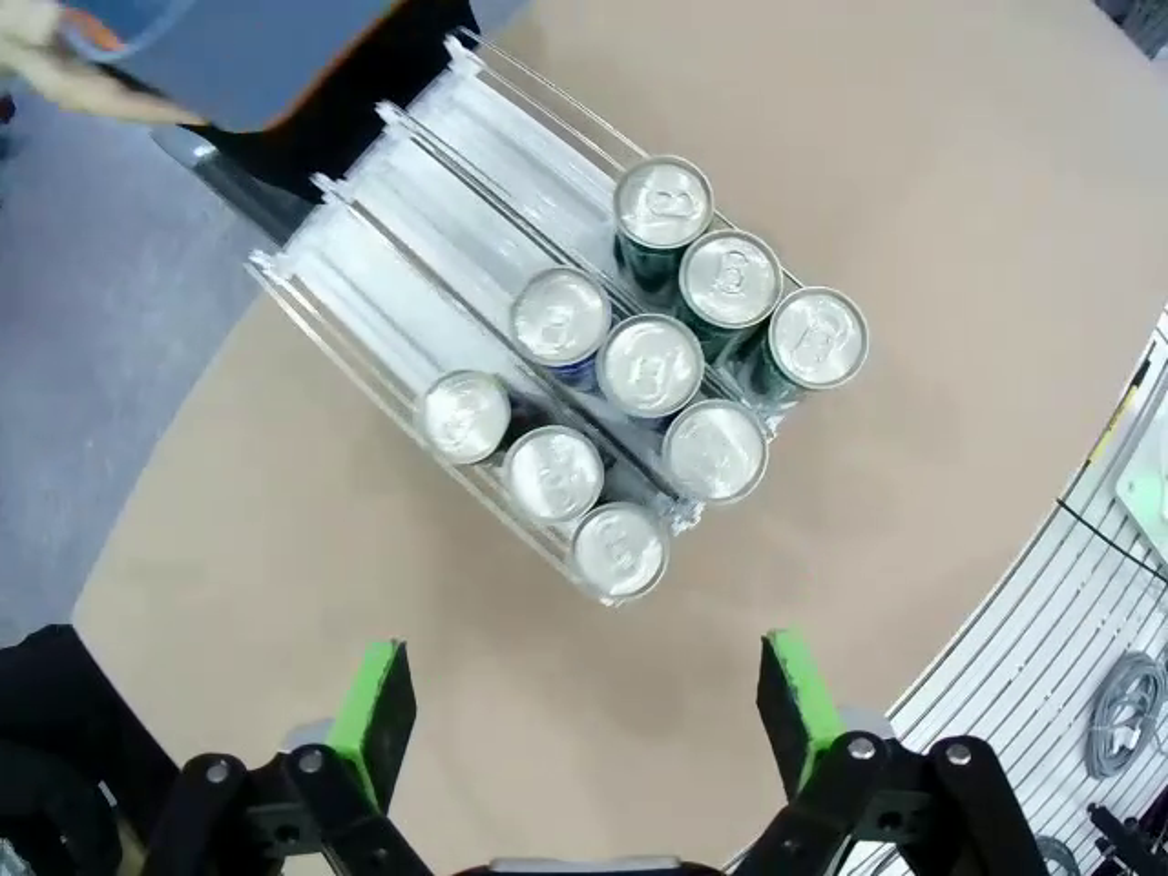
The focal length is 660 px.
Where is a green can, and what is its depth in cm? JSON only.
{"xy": [663, 199], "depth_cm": 32.1}
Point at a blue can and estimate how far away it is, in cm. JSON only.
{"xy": [561, 314], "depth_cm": 32.7}
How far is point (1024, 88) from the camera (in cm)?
42.5
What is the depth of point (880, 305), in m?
0.444
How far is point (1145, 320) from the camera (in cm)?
41.7
